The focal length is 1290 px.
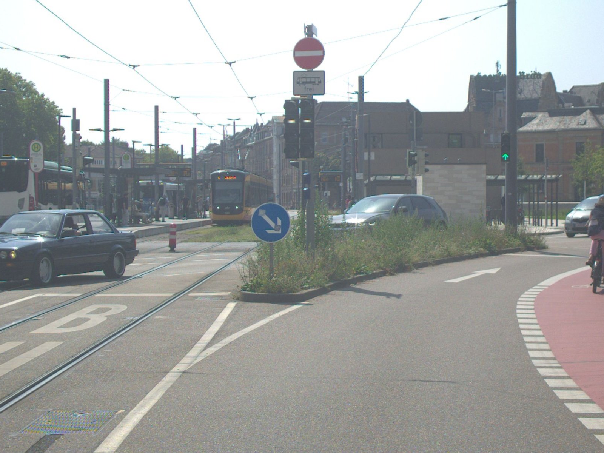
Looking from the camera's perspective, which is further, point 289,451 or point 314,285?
point 314,285

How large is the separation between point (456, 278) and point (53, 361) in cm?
1350

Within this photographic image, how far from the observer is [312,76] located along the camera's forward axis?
2365cm

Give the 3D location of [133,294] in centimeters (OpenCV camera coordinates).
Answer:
(-261, 105, 2003)

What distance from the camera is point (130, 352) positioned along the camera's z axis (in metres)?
12.5

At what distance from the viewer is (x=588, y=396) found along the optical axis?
1015cm

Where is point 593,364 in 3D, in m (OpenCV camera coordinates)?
(2.75, 1.29, 12.18)

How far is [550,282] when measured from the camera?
916 inches

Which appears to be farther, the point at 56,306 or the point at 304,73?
the point at 304,73

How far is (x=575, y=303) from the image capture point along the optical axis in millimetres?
19108

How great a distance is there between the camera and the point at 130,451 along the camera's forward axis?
294 inches

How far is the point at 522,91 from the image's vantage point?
119 feet

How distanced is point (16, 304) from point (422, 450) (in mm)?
11368

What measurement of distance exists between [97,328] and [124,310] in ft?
7.69

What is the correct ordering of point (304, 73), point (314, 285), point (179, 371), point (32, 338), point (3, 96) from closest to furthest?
point (179, 371) → point (32, 338) → point (314, 285) → point (304, 73) → point (3, 96)

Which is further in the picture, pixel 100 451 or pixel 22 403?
pixel 22 403

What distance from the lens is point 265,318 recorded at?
16215 mm

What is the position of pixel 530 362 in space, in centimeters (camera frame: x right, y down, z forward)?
(218, 129, 1229)

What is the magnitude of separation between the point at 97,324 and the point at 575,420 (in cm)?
762

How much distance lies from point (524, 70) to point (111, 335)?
24457mm

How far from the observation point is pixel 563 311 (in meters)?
17.6

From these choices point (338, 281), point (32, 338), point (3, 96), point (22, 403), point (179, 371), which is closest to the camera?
point (22, 403)

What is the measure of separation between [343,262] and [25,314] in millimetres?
7014
